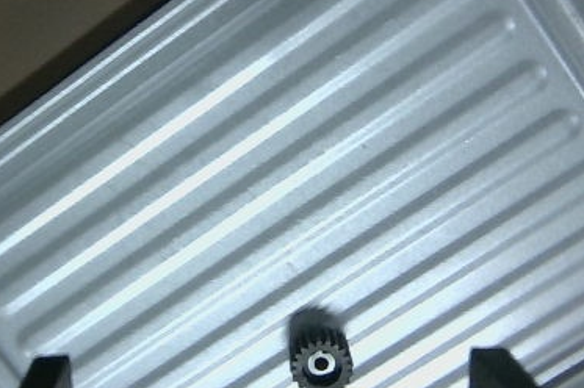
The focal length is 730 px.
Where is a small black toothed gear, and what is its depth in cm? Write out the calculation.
Location: (320, 348)
Edges: (290, 352), (349, 352)
Size in the image = 349 - 290 = 59 px
True size: about 2.1 cm
Depth = focal length * true size / size in the image = 730 * 2.1 / 59 = 26.0 cm
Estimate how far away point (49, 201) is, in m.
0.256
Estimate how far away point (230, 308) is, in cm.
26.2
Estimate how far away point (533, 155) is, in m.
0.245
